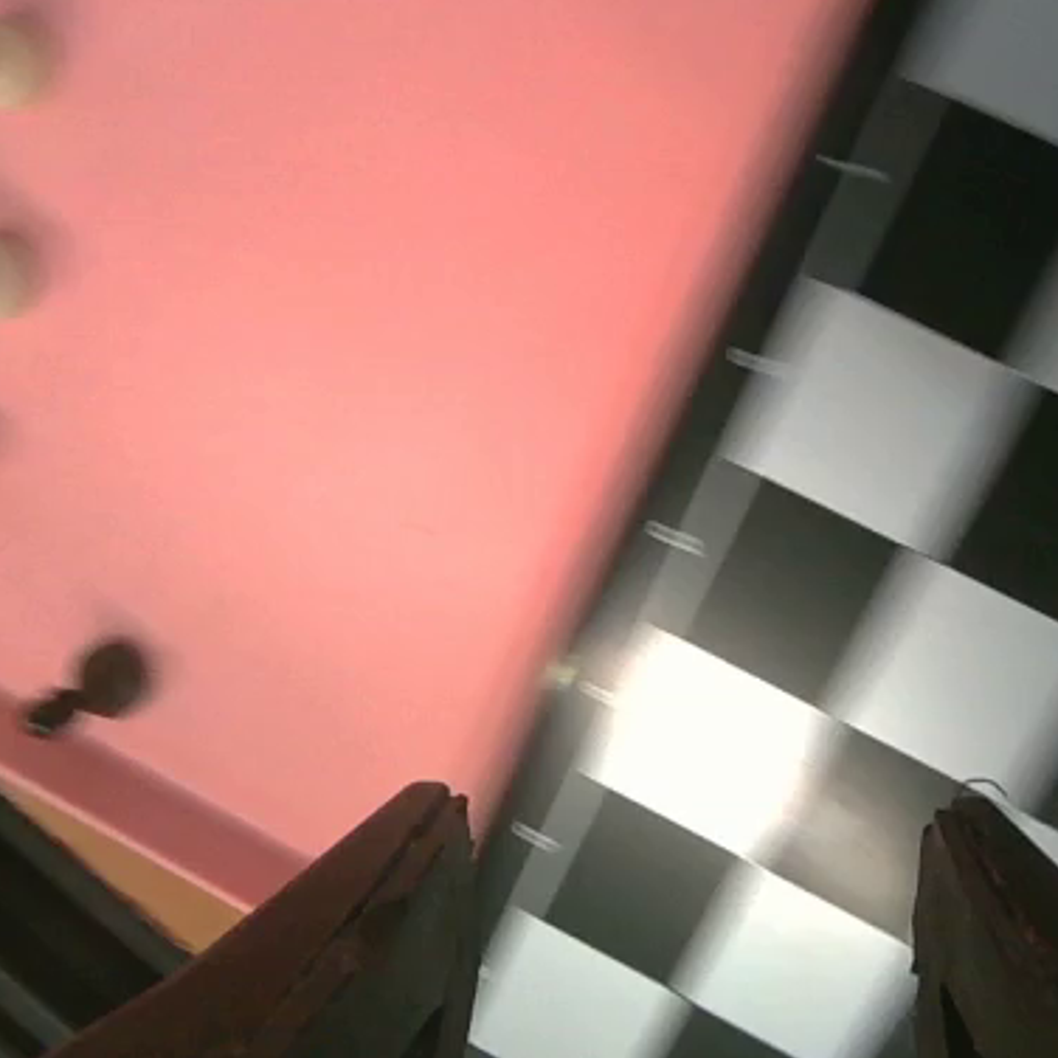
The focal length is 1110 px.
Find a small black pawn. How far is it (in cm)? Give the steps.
Location: (113, 673)
Opposite edges: (51, 736), (138, 653)
Size in the image = √((138 − 51)² + (736 − 653)²) = 120 px
Actual size ≈ 2.3 cm
Depth = focal length × actual size / size in the image = 1110 × 2.3 / 120 = 21.3 cm
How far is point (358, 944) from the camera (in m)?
0.07
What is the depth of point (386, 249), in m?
0.20
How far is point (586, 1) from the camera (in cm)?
17.9
